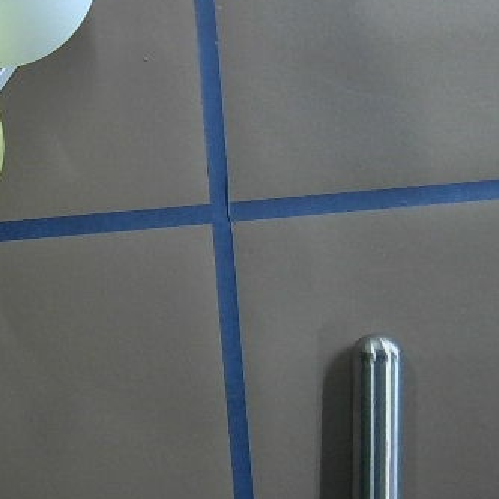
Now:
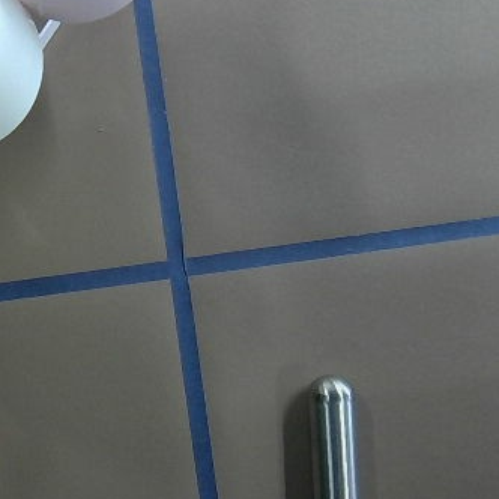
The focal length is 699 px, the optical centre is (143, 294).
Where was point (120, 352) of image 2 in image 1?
[155, 299]
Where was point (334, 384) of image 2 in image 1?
[382, 343]
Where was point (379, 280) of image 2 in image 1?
[434, 236]
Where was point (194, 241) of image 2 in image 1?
[240, 184]
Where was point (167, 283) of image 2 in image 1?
[209, 228]
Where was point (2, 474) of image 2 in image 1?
[24, 422]
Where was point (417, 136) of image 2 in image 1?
[483, 83]
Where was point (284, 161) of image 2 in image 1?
[341, 103]
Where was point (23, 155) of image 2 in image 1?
[60, 82]
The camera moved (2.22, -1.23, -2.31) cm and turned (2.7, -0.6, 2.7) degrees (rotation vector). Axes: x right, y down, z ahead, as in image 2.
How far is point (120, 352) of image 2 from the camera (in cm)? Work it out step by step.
Same point in image 1: (155, 299)
Lens distortion: small
Corrected for the turn = (155, 299) rotated by (-2.7, 0.6, -2.7) degrees = (163, 331)
Shift in x = 163 - 120 = 43 px
Pixels from centre = 163 - 143 = 20 px
Depth = (focal length · move right - pixels from centre · move ahead) / shift = (699 · 2.22 - 20 · (-2.31)) / 43 = (1551.78 - (-46.2)) / 43 = 1597.98 / 43 = 37.2 cm
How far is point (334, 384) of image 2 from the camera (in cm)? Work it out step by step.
Same point in image 1: (382, 343)
Lens distortion: small
Corrected for the turn = (382, 343) rotated by (-2.7, 0.6, -2.7) degrees = (394, 365)
Shift in x = 394 - 334 = 60 px
Pixels from centre = 394 - 143 = 251 px
Depth = (focal length · move right - pixels from centre · move ahead) / shift = (699 · 2.22 - 251 · (-2.31)) / 60 = (1551.78 - (-579.81)) / 60 = 2131.59 / 60 = 35.5 cm
